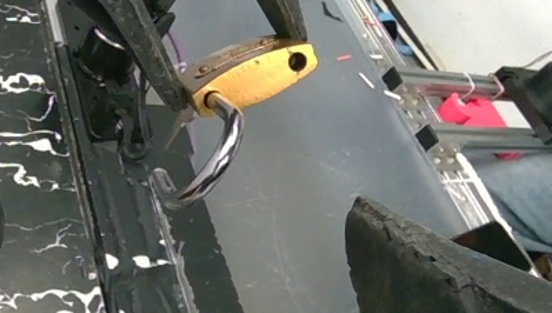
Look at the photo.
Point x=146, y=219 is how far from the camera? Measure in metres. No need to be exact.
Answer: approx. 0.55 metres
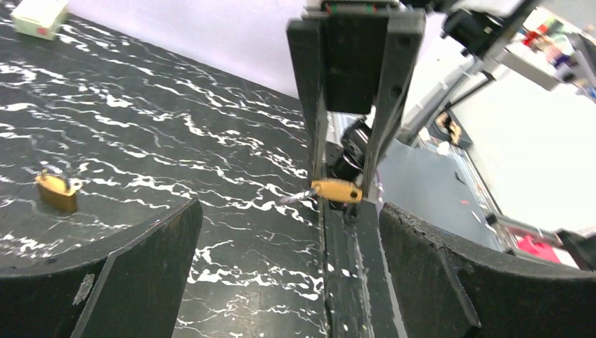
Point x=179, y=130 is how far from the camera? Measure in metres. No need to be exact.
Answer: approx. 0.58 metres
